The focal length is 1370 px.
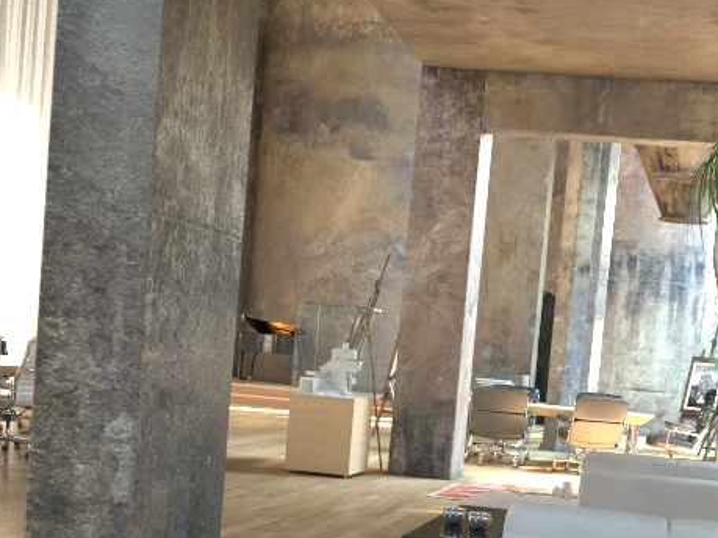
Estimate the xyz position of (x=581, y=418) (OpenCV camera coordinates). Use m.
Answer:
(2.41, 1.61, 14.75)

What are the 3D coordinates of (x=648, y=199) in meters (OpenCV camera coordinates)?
(5.44, -1.31, 25.95)

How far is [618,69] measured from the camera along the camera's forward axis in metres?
12.5

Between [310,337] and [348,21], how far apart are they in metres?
14.0

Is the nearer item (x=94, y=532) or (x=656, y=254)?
(x=94, y=532)

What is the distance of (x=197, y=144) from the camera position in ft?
19.8

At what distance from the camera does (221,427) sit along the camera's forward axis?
6.52 m

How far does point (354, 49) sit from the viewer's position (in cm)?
2752

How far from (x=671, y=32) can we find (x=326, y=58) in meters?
17.2

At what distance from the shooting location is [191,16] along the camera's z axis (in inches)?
232

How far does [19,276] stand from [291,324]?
652cm

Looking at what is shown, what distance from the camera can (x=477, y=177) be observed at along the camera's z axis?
13159 mm

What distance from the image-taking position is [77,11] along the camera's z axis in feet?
18.8

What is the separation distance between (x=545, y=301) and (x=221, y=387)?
21.2 m

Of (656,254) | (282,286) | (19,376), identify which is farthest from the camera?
(282,286)

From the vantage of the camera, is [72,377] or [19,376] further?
[19,376]

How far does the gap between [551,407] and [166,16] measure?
34.9ft

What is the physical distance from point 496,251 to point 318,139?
841cm

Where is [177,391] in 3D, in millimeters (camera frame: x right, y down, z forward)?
(-772, 529, 5954)

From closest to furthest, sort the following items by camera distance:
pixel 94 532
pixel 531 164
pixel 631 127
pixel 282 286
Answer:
pixel 94 532 < pixel 631 127 < pixel 531 164 < pixel 282 286

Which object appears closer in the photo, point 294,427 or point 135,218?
point 135,218

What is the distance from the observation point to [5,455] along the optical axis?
11.9 metres

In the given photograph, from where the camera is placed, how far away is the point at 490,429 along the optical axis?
15.1 m
